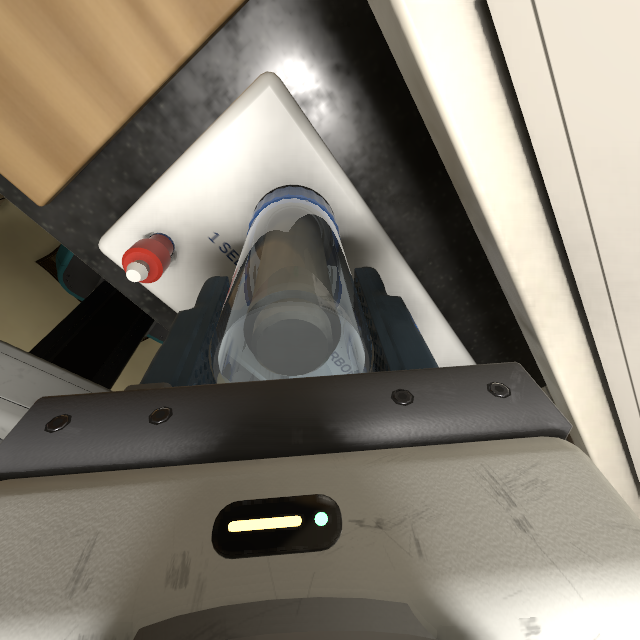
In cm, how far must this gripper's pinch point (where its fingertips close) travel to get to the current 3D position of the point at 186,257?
12.3

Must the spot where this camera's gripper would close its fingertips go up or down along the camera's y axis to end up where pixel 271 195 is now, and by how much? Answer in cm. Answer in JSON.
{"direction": "up", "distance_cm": 6.4}

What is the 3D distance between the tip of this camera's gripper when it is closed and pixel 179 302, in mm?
142

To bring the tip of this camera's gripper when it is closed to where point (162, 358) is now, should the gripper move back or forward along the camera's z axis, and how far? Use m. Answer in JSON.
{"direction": "back", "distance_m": 0.057}

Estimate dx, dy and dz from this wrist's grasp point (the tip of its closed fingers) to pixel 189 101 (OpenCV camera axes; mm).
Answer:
(-77, -136, 72)

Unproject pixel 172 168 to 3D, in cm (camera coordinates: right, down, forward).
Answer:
(-9.4, -9.7, 21.7)

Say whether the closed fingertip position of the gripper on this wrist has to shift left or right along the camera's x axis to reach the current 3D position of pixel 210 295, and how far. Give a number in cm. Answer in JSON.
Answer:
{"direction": "left", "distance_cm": 3.2}

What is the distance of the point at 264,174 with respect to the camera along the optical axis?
0.22 metres

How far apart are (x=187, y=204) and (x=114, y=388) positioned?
61.12 inches

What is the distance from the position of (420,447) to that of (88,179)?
0.30 meters

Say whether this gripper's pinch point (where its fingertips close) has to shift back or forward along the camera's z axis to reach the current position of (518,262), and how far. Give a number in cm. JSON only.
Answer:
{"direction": "back", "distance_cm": 6.7}

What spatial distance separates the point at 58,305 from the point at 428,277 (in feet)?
4.67

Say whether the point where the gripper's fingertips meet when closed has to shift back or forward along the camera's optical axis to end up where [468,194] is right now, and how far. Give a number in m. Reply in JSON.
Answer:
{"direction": "back", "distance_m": 0.072}

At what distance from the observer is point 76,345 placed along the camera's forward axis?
72.6 cm

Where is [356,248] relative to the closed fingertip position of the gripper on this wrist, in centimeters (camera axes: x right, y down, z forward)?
(4.0, -3.8, 8.8)

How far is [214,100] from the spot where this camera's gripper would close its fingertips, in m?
0.17

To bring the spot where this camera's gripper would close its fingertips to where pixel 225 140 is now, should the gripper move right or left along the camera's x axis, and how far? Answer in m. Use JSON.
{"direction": "left", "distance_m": 0.045}

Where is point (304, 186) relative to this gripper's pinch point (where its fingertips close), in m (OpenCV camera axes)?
(0.003, -0.074, 0.062)

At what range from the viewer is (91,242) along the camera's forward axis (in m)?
0.28

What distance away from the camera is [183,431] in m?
0.07
